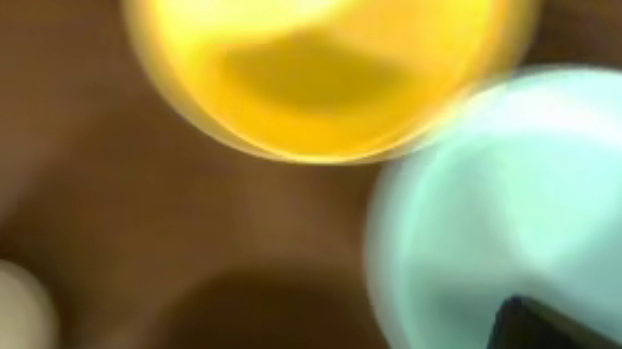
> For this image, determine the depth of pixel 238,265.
Roughly 11.5in.
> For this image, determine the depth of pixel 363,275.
Roughly 11.5in.
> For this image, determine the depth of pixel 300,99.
Roughly 11.0in.
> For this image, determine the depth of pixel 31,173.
Roughly 11.4in.
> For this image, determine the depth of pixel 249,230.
Roughly 11.4in.
